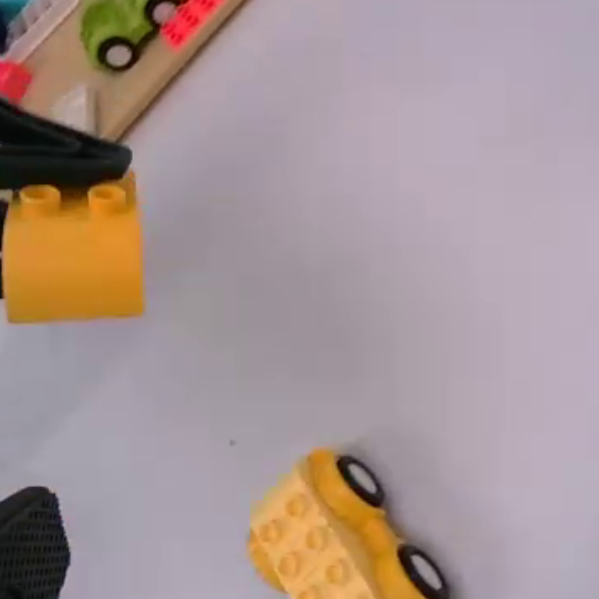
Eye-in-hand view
Please estimate how far the block located at [71, 242] lies from the car located at [114, 29]. I need it in cm. Answer: 37.3
Looking at the picture, what's the actual width of the block located at [71, 242]? I need it in cm. Answer: 3.2
Of the two, the car located at [114, 29] and the block located at [71, 242], which one is farther back? Answer: car
